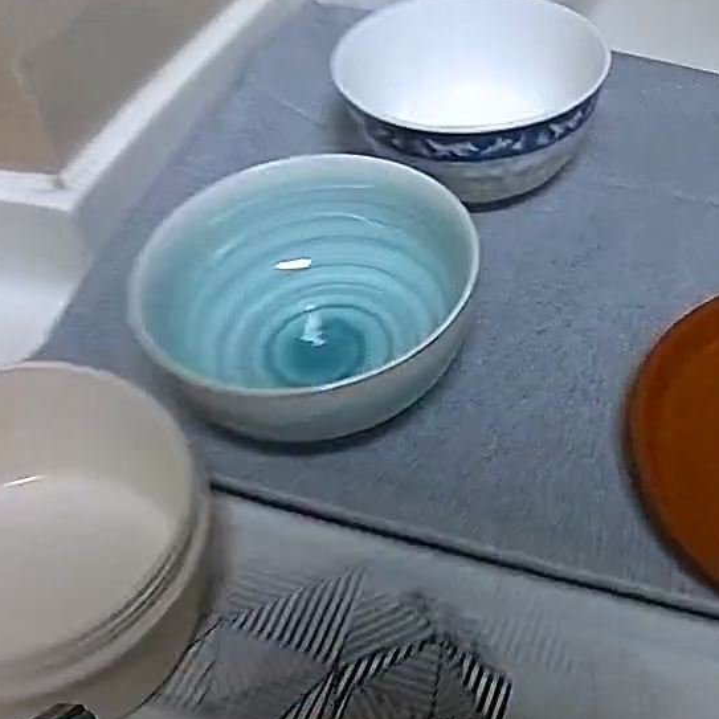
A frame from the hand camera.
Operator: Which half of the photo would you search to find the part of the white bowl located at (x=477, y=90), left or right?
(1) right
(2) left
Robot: (1) right
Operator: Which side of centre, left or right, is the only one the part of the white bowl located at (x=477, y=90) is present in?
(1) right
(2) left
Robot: (1) right
